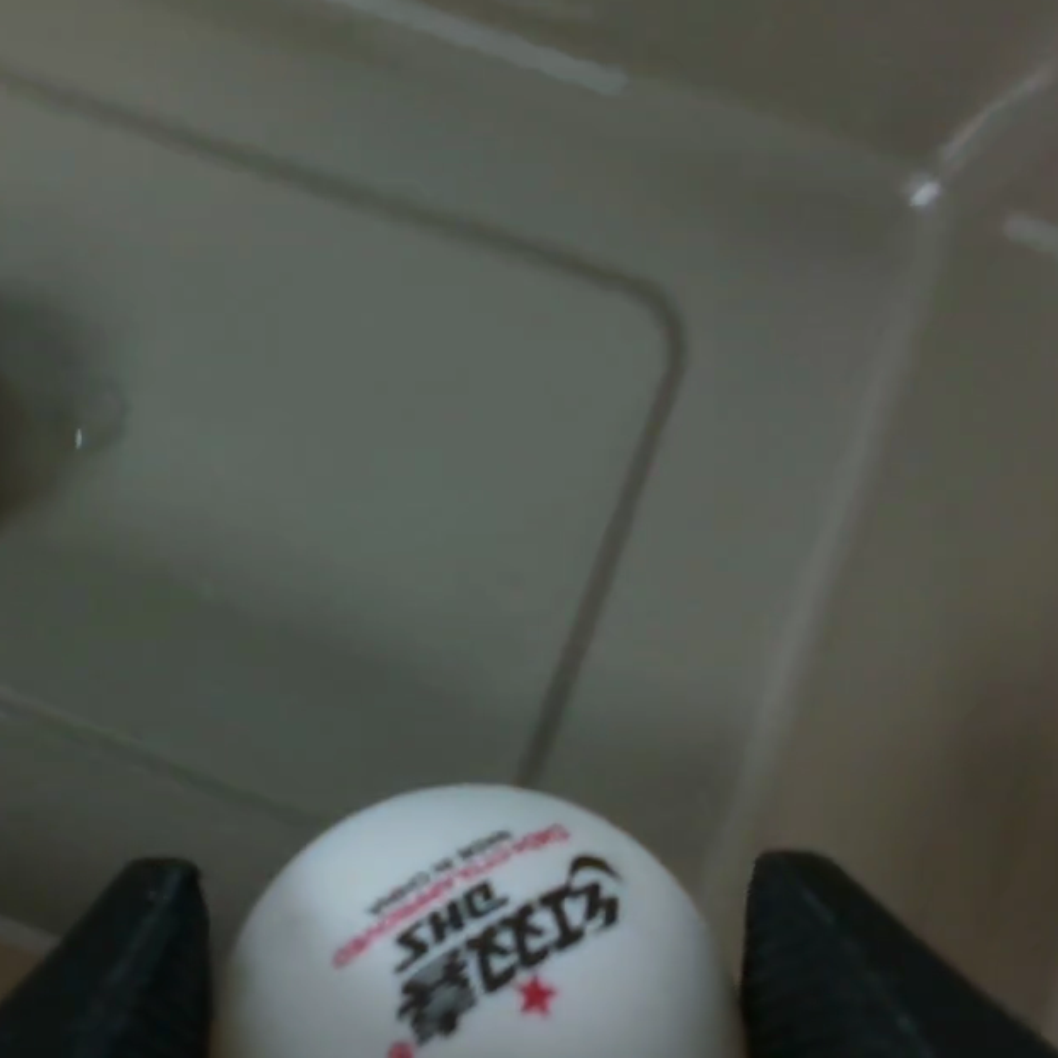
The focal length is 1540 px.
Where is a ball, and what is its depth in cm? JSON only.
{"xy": [475, 1001], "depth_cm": 10.0}
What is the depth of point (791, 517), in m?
0.241
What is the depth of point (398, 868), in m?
0.107
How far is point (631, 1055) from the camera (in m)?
0.102
